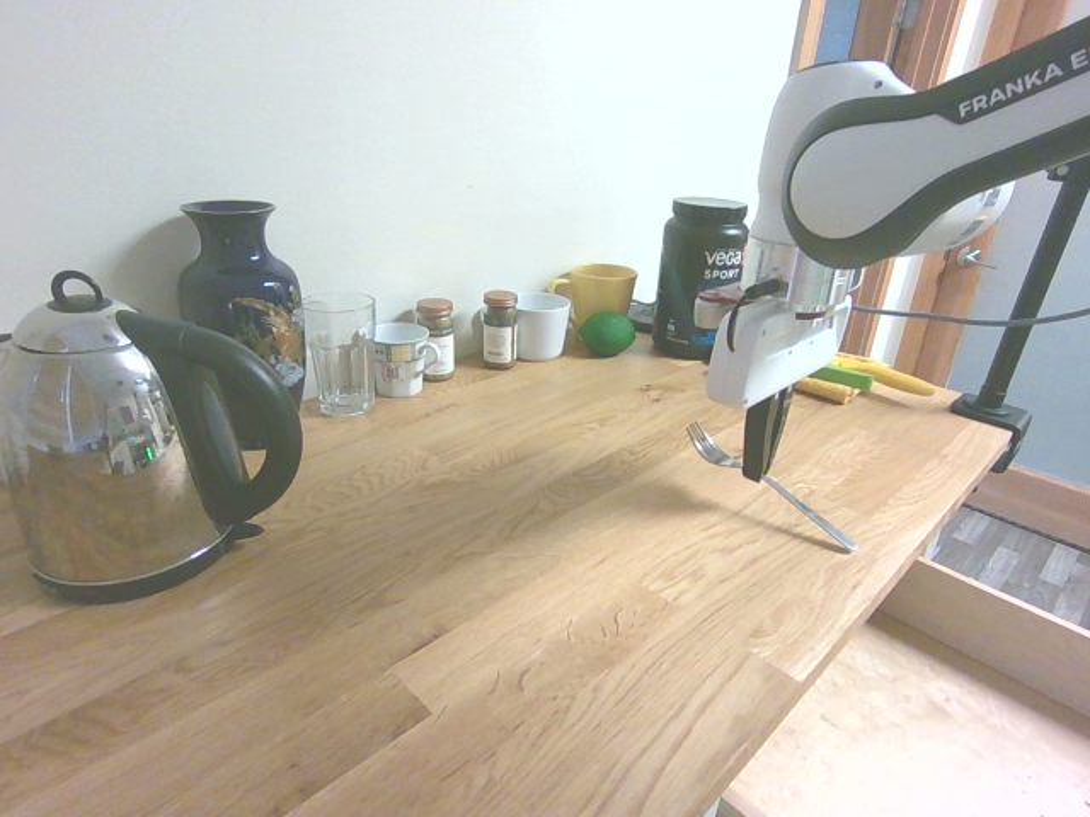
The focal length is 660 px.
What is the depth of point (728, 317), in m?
0.524
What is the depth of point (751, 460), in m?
0.634
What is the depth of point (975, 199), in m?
0.425
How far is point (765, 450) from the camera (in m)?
0.618
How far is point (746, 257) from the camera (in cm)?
56.6
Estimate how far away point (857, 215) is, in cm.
39.6
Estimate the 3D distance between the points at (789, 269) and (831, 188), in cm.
13.4
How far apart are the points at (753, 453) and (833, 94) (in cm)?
30.8
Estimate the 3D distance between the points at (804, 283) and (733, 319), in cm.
7.4
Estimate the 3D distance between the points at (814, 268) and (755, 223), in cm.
6.4
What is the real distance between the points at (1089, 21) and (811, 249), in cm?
16.8
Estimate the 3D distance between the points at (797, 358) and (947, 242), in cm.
15.5
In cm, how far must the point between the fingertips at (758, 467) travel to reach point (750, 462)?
1.2
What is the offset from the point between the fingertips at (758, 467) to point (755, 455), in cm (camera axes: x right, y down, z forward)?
-0.7, -1.2, -1.3
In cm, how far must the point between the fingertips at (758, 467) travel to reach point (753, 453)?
2.1
